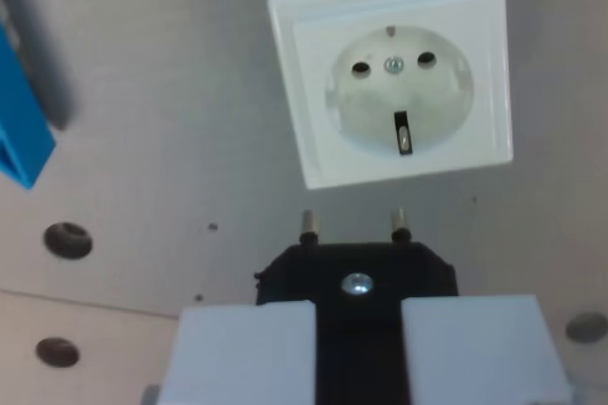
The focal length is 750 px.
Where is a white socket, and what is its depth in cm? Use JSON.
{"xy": [388, 11], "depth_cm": 19.2}
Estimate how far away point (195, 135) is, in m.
0.27
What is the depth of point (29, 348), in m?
0.32
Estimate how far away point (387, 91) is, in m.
0.22
